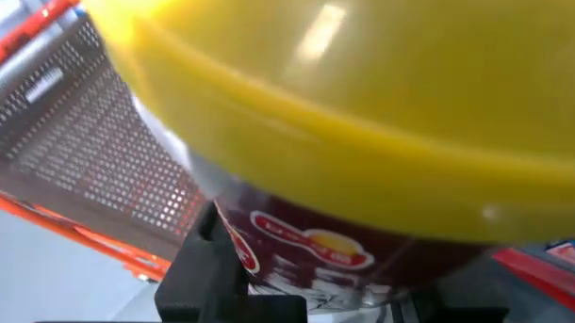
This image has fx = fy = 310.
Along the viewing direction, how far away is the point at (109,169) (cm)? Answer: 46.5 centimeters
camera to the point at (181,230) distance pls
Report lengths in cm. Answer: 42.6 centimeters
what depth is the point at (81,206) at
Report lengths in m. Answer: 0.420 meters
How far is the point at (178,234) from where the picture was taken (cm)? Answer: 42.0 centimeters
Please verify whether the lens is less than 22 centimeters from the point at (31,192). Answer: No
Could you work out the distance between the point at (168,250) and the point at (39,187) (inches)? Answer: 8.6 inches
